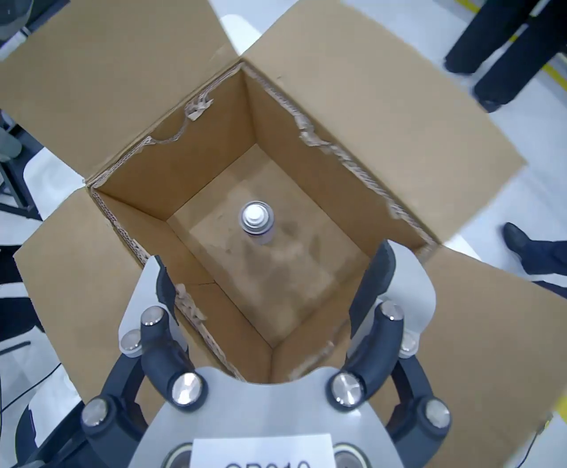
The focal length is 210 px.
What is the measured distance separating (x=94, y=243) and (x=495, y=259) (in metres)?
1.370

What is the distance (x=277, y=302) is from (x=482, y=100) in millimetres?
1518

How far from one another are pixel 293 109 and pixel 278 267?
23.1 cm

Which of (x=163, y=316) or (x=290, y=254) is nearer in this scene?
(x=163, y=316)

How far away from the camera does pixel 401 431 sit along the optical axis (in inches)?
2.43

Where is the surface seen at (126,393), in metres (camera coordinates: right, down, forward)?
(-0.051, 0.054, 0.071)

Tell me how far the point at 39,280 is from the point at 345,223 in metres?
0.380

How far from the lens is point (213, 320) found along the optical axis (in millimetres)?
248

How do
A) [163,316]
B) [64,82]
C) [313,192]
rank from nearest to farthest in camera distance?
[163,316] → [64,82] → [313,192]

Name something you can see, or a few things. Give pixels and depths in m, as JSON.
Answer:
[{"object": "matching label", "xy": [262, 452], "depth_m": 0.045}]

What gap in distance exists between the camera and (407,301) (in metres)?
0.076

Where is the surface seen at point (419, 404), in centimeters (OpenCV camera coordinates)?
(4.6, 5.3, 6.4)

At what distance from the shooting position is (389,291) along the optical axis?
3.03 inches

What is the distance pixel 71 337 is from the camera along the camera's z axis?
0.661 feet

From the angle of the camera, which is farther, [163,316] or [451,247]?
[451,247]

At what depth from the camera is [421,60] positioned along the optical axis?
0.645ft

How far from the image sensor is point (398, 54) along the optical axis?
0.660 ft

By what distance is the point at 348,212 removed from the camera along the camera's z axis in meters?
0.294
